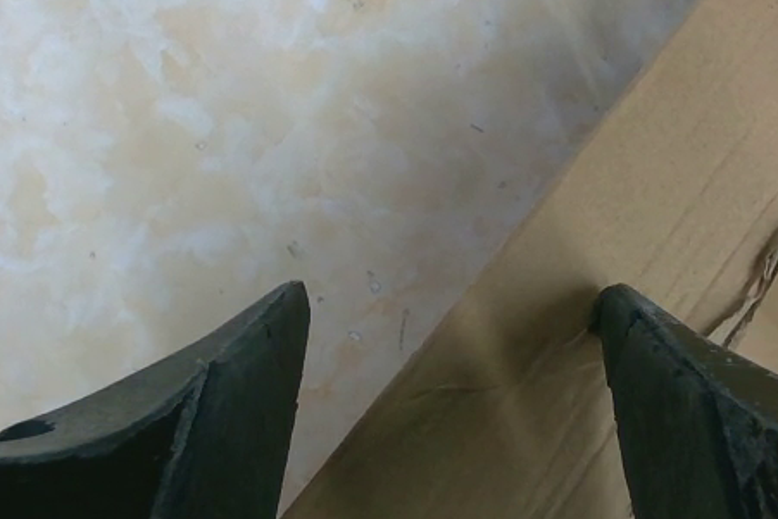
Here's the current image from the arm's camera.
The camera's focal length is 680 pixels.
Distance of the box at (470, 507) from the lens? Answer in centimetres.
14.5 cm
